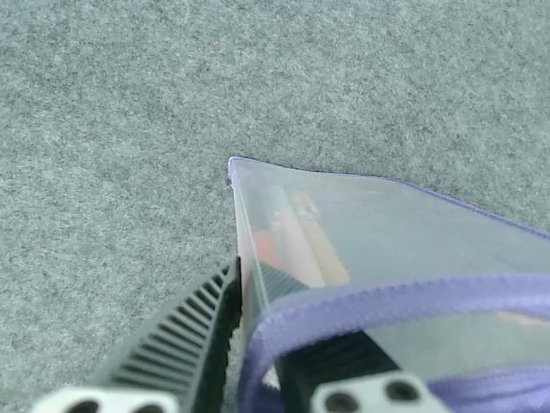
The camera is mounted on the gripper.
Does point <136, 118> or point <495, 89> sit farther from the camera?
That's point <495, 89>.

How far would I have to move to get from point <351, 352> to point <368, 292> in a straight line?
Straight line: 0.6 inches.

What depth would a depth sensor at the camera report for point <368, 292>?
I'd estimate 3.7 inches.

